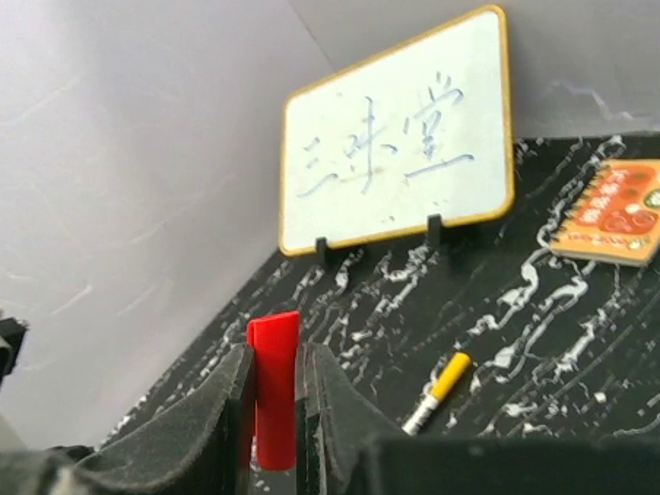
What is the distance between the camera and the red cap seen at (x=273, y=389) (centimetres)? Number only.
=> 14.1
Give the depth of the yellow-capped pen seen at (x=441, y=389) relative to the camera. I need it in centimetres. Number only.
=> 43.3
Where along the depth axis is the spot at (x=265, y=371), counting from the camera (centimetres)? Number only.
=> 14.0
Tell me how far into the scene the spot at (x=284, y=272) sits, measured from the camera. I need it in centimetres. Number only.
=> 73.2
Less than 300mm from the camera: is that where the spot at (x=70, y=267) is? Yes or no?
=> no
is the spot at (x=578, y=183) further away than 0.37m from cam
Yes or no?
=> yes
